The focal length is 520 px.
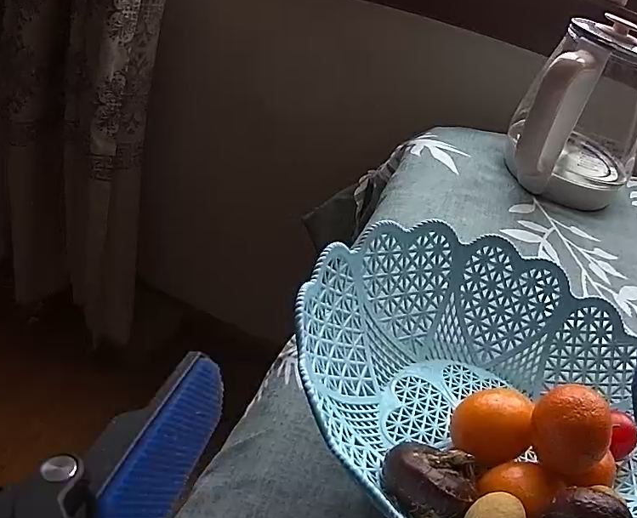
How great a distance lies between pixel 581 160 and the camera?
1.640 ft

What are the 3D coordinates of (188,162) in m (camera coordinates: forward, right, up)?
(1.019, -0.265, 0.187)

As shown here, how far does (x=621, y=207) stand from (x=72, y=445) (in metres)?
1.064

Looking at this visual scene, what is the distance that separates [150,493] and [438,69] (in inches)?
30.69

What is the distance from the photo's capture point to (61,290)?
1233mm

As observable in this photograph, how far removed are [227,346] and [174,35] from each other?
27.48 inches

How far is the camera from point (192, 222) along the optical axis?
3.575 feet

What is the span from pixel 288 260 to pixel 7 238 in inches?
28.21

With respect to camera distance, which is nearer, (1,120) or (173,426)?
(173,426)

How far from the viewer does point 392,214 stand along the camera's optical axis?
0.415 m

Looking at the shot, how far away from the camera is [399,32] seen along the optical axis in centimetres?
75.4

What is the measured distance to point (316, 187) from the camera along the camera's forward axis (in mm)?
938

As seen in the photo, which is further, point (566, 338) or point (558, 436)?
point (566, 338)

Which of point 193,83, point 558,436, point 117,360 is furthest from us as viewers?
point 117,360

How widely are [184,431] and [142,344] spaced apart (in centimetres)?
116.5

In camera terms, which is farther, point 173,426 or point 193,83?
point 193,83

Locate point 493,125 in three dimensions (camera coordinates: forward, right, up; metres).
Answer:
(0.765, 0.270, 0.208)

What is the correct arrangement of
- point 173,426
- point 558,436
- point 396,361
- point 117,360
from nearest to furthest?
point 173,426
point 558,436
point 396,361
point 117,360

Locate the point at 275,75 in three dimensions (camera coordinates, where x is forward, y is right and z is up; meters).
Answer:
(0.863, -0.082, 0.312)

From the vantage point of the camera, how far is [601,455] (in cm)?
18.9

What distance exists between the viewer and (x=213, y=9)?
2.779 ft

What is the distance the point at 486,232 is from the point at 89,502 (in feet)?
1.296

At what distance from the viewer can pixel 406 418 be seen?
0.250m
